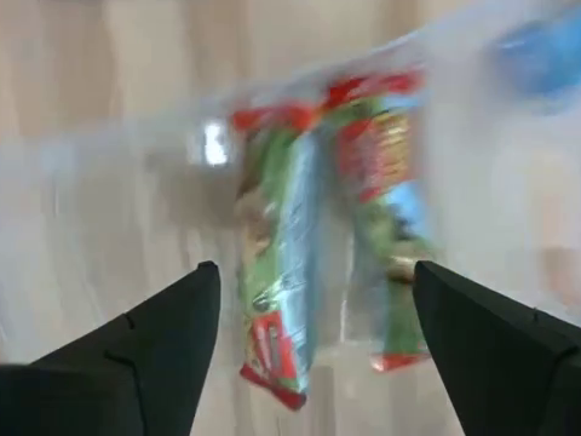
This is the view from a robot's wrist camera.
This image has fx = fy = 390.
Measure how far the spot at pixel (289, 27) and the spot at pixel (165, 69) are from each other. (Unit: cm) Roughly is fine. approximately 6 cm
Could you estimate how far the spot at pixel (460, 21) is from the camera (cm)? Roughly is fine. approximately 17 cm
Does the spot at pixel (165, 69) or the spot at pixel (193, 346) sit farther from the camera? the spot at pixel (165, 69)
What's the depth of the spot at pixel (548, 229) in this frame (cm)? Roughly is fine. approximately 19 cm
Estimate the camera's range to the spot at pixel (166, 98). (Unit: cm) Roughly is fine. approximately 17 cm
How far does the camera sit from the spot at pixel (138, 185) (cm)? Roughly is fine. approximately 18 cm
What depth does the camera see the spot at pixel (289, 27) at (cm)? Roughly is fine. approximately 17 cm
